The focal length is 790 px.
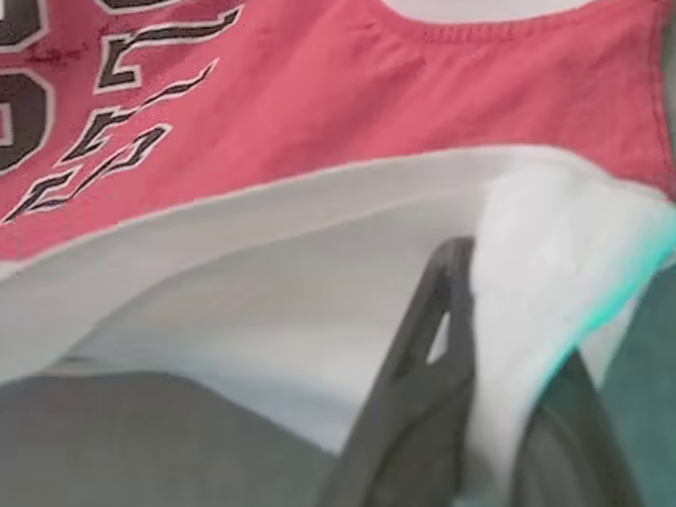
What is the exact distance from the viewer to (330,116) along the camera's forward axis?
213mm

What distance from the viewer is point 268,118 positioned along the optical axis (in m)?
0.228

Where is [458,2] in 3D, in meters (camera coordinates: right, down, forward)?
(0.032, -0.068, 0.206)

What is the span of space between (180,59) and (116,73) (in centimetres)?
2.5

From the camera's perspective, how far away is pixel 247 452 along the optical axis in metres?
0.188

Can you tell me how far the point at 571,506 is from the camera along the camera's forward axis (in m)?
0.064

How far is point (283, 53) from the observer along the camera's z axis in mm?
248

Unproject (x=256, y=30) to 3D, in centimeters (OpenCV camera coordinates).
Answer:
(-2.6, -7.2, 25.7)

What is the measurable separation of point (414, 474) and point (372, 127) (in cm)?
14.4

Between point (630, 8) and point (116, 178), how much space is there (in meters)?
0.160

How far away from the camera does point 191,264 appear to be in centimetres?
13.3

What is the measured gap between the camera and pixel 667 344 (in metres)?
0.143

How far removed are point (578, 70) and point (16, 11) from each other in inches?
8.45

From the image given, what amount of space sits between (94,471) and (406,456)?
16.0cm

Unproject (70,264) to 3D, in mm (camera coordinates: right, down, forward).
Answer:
(-43, 2, 138)

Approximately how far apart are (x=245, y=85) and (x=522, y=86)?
0.099 metres

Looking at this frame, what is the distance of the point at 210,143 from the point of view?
236 millimetres

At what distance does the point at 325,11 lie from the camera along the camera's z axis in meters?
0.249
